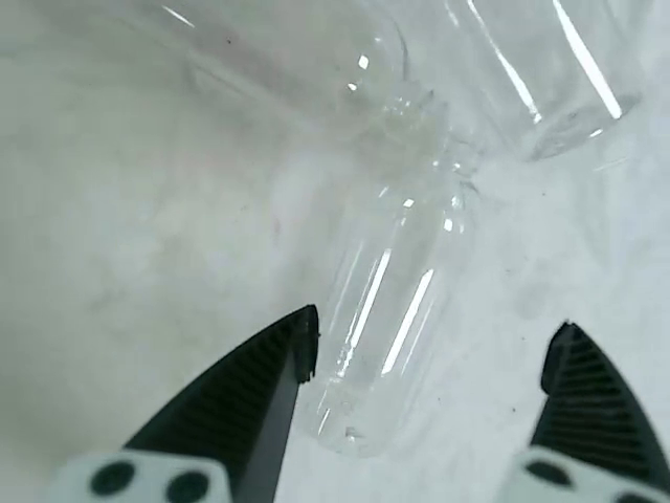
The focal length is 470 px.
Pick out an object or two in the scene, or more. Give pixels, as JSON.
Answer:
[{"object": "clear bottle", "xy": [394, 304]}]

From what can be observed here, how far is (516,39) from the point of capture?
0.164m

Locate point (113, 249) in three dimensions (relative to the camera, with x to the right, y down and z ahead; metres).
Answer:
(-0.086, -0.001, 0.177)

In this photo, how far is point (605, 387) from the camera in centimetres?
9.5

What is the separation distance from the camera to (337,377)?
195 millimetres

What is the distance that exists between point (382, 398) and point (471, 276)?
6.3 centimetres

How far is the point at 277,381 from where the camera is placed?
10.4cm

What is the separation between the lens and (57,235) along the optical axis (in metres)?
0.175

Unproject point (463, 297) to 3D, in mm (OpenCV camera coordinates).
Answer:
(47, 18, 188)

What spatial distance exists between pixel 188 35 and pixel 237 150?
1.58 inches

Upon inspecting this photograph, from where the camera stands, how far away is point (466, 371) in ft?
0.642

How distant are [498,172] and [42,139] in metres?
0.164

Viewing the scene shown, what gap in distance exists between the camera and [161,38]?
0.522 ft

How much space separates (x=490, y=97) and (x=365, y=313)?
0.093 metres

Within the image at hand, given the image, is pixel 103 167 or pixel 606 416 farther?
pixel 103 167

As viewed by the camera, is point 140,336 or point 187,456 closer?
point 187,456

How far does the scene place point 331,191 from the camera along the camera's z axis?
175 millimetres
